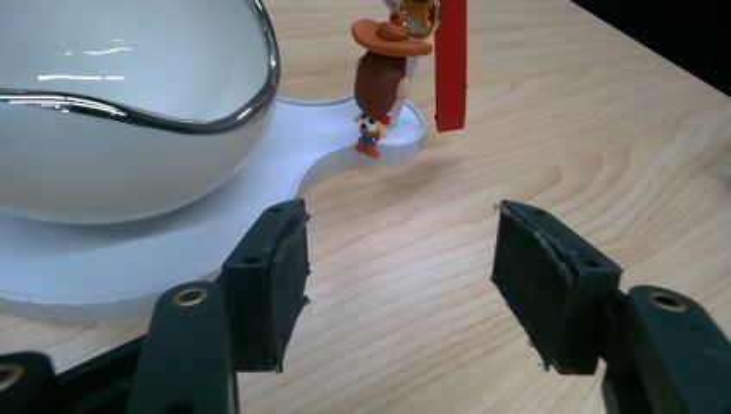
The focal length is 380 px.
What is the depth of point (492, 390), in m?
0.16
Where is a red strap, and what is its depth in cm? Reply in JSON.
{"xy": [450, 35], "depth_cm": 19.4}
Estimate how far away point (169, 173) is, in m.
0.13
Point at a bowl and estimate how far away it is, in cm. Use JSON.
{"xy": [140, 78], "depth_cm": 19.1}
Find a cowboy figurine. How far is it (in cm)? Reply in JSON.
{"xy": [381, 81], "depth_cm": 18.4}
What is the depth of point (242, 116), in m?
0.14
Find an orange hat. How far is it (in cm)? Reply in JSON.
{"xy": [381, 37], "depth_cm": 17.7}
